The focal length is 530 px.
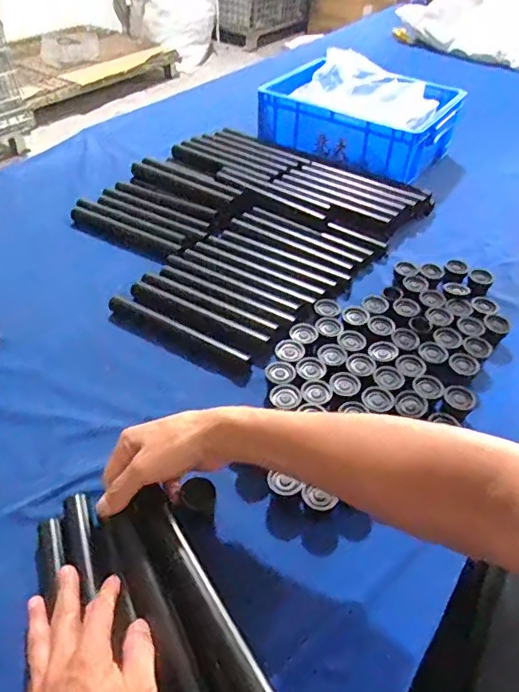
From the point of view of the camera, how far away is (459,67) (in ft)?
4.854

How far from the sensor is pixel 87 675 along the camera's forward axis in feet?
1.170

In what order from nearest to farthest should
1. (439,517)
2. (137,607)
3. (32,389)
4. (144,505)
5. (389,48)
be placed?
1. (439,517)
2. (137,607)
3. (144,505)
4. (32,389)
5. (389,48)

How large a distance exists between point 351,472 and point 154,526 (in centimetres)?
19.1

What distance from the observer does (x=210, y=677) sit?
405 millimetres

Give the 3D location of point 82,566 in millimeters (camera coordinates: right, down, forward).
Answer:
(-157, 195, 465)

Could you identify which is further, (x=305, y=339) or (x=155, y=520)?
(x=305, y=339)

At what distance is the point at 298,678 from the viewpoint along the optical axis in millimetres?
433

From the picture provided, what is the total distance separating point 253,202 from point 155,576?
23.59 inches

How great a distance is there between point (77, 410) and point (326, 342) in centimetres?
30.8

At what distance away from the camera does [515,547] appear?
0.317 metres

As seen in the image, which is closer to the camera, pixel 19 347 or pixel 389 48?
pixel 19 347

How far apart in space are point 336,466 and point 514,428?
0.369 metres

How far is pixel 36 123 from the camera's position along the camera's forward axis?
8.141 ft

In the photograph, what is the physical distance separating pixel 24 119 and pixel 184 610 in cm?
244.0

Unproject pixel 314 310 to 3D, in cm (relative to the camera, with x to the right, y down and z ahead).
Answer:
(7.2, -4.7, 69.2)

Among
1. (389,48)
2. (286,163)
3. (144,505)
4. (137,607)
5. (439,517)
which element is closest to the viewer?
(439,517)

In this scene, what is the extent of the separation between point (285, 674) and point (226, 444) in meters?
0.194

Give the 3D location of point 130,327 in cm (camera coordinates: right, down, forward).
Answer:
(-17.2, -2.5, 70.1)

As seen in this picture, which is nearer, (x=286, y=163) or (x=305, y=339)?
(x=305, y=339)

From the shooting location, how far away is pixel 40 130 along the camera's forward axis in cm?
246.0

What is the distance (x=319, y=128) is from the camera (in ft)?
3.118

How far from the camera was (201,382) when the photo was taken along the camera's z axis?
641mm
